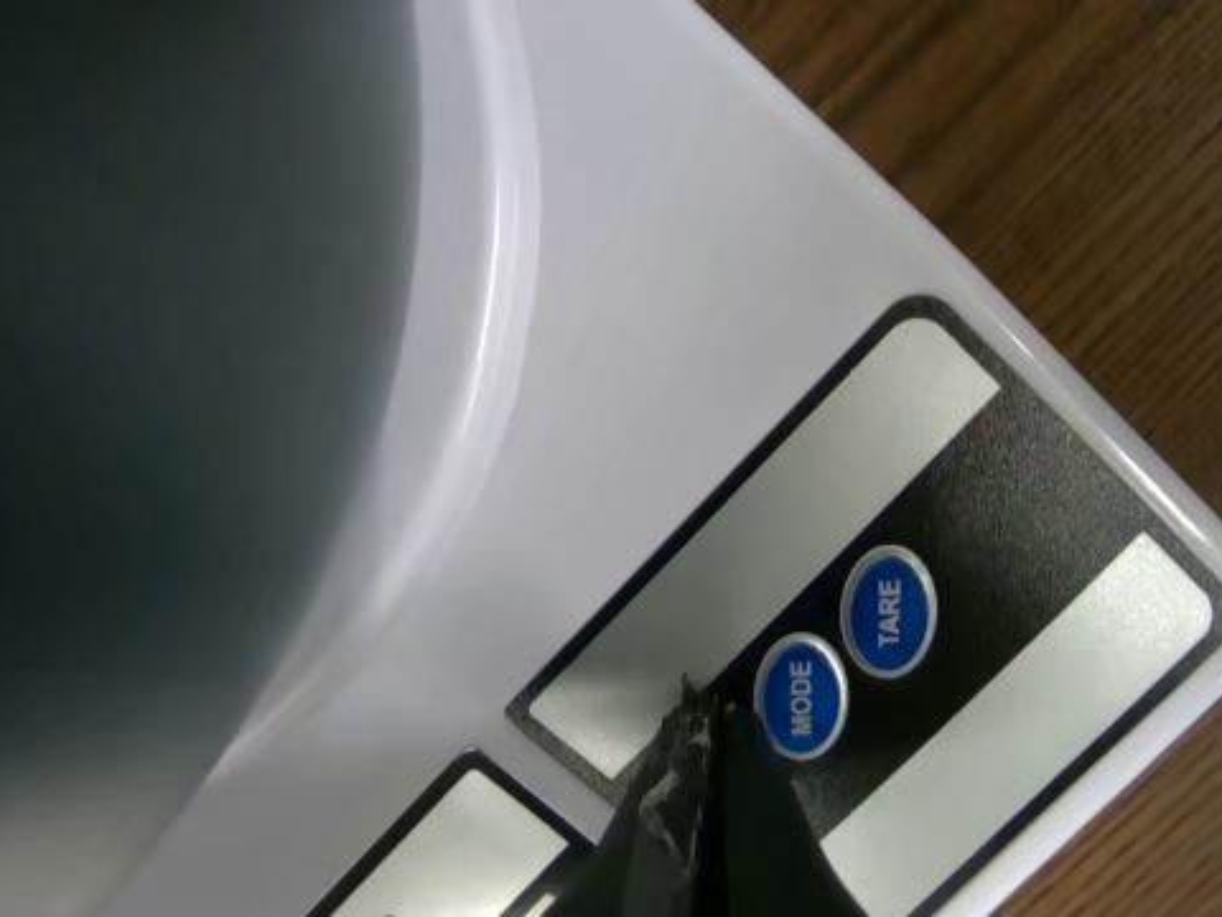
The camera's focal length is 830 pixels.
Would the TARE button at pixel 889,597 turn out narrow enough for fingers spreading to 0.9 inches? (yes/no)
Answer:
Yes.
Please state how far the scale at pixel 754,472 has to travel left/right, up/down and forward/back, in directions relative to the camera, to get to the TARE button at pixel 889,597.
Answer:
Right by 0.6 inches, down by 0.6 inches and forward by 0.1 inches.
